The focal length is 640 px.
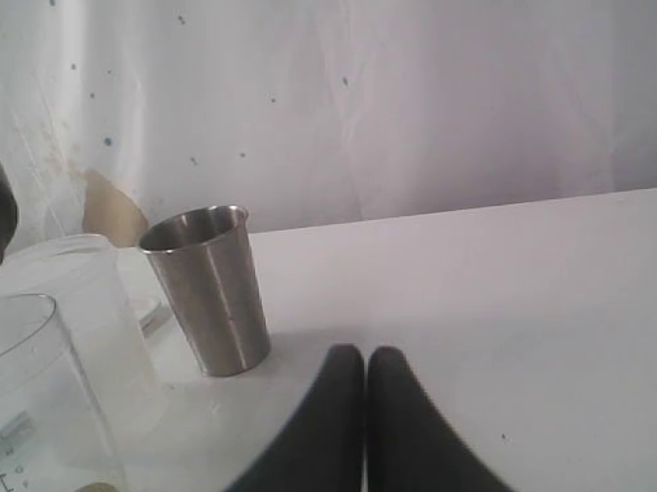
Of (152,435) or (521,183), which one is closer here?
(152,435)

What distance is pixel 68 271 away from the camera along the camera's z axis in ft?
1.45

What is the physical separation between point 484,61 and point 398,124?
12.3 centimetres

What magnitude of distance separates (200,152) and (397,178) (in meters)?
0.26

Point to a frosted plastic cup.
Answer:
(92, 313)

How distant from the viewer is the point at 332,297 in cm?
62.3

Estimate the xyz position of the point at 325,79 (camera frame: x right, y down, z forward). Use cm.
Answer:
(-0.3, -20.1, 77.0)

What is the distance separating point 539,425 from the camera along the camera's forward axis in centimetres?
39.4

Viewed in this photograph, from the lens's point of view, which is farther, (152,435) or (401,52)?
(401,52)

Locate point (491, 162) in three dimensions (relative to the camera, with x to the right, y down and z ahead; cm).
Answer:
(19.8, -10.2, 76.8)

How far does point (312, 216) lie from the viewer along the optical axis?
2.807 feet

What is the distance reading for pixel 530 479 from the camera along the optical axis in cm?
35.6

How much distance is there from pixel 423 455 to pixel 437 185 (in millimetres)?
735

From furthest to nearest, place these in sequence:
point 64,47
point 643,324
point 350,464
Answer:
point 64,47
point 643,324
point 350,464

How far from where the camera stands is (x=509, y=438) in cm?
39.0

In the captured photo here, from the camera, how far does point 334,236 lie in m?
0.78

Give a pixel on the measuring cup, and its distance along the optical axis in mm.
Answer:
(0, 412), 309 mm

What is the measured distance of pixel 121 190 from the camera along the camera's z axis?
0.91 metres

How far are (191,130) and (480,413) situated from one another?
570mm
